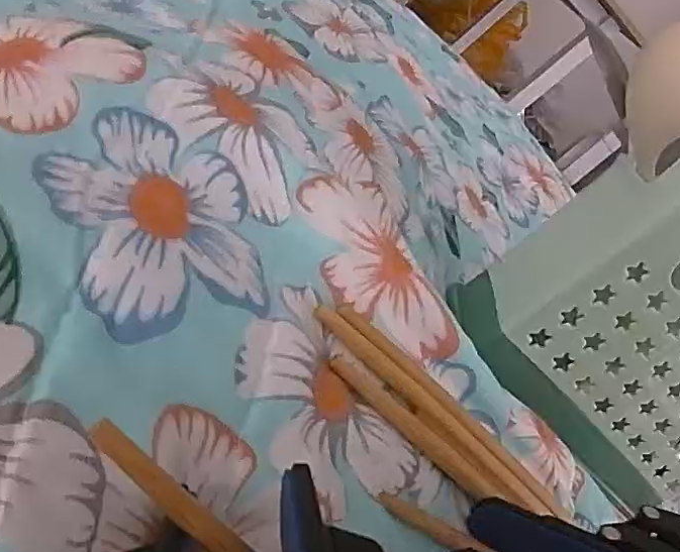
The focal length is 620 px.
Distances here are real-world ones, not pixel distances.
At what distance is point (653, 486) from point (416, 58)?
0.315 metres

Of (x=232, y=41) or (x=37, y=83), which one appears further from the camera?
(x=232, y=41)

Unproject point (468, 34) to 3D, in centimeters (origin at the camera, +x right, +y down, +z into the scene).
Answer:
(34.1, -61.2, 147.8)

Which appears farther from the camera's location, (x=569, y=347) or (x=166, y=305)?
(x=569, y=347)

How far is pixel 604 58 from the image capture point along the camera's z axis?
242 mm

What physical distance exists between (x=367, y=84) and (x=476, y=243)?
3.98 inches

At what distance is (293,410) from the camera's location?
0.152 metres

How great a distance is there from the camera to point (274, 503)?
0.133 metres

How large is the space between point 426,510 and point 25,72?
0.547 ft

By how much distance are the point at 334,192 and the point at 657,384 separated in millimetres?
173

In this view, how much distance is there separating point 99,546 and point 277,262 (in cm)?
10.3

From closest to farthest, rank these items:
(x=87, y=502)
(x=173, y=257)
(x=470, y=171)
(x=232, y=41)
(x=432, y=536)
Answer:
(x=87, y=502) < (x=173, y=257) < (x=432, y=536) < (x=232, y=41) < (x=470, y=171)

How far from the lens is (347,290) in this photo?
0.658 feet

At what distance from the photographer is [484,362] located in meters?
0.230

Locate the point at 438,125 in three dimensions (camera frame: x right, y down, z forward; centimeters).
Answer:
(6.3, -9.5, 38.1)

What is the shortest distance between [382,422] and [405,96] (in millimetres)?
225

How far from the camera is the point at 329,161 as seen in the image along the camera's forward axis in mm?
223

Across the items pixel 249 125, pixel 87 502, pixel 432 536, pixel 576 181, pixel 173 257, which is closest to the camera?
pixel 87 502

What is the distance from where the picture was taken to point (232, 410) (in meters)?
0.138

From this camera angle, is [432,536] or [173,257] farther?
[432,536]

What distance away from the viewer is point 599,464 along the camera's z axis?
28.2 cm

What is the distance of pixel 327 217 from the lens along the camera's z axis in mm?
204

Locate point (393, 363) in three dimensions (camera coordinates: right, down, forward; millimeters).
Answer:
(17, 27, 190)
